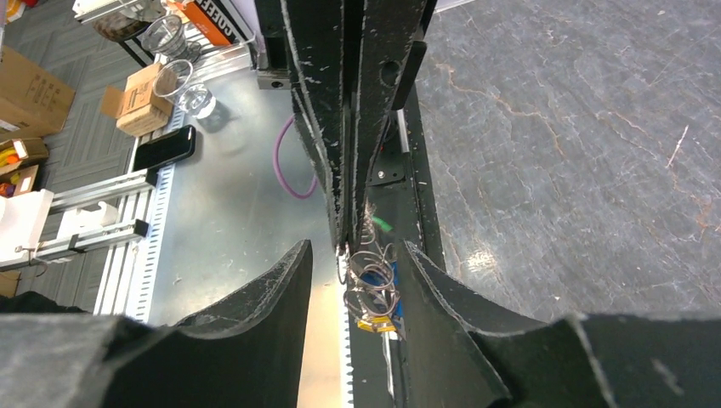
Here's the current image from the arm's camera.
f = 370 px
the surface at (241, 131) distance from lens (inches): 28.1
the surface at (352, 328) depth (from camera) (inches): 19.4
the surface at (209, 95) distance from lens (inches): 29.5
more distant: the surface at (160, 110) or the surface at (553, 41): surface at (160, 110)
